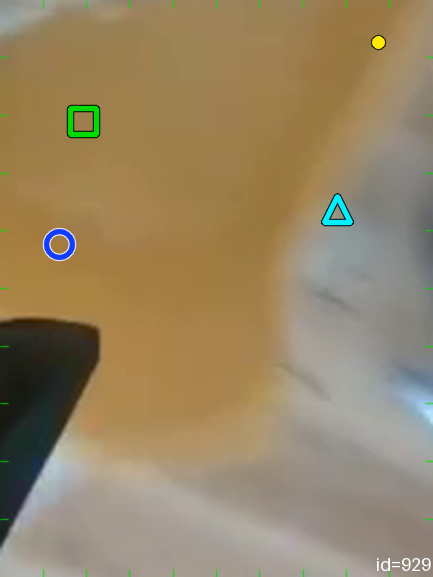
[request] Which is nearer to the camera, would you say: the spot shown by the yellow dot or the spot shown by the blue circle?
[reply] the spot shown by the yellow dot
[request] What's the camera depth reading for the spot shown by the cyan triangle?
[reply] roughly 26 cm
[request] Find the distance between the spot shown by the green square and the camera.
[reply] roughly 25 cm
